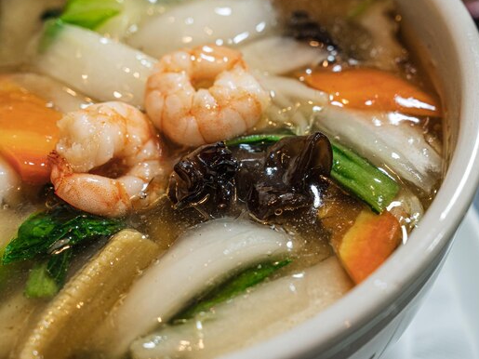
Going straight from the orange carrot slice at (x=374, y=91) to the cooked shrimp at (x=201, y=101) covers 57 mm.
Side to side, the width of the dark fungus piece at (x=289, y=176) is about 20 mm.
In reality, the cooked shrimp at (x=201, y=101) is 36 mm wide.
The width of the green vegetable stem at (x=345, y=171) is 10 mm.
